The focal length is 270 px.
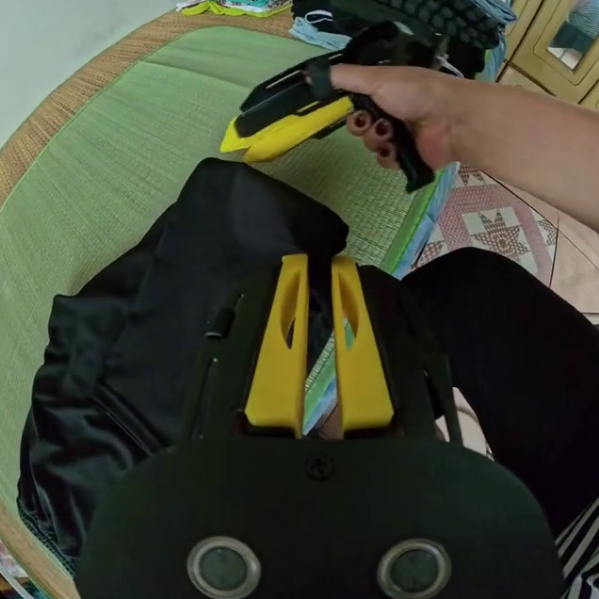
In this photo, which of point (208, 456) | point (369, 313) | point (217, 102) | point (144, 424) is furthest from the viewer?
point (217, 102)

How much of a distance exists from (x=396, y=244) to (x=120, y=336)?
259mm

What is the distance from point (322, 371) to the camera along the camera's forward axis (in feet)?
0.647

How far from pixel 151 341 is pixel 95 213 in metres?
0.174

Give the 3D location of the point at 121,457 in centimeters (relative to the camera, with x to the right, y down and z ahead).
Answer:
(-16.0, 14.5, 18.6)

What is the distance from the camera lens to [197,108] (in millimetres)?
267

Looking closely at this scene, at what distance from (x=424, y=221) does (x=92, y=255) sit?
344mm

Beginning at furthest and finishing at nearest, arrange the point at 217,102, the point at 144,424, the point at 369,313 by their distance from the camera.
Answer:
1. the point at 217,102
2. the point at 144,424
3. the point at 369,313

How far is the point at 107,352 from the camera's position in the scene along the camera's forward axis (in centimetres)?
20.5

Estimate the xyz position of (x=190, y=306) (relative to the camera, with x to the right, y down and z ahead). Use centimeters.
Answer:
(-8.8, 0.7, 20.7)

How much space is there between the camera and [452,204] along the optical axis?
27.27 inches

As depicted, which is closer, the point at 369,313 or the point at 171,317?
the point at 369,313

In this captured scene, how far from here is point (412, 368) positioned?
0.239 feet

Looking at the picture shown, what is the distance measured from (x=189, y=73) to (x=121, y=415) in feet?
1.453

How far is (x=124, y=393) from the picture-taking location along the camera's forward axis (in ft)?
0.647

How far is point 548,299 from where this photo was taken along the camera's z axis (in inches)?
6.55

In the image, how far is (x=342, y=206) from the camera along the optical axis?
0.230 metres

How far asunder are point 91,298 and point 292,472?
255 mm

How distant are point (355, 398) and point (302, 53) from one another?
45.2 cm

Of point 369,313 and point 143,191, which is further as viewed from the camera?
point 143,191

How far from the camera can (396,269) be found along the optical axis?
8.58 inches

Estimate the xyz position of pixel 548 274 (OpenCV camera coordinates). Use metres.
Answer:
(0.828, -0.058, 0.641)

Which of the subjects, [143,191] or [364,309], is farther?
[143,191]
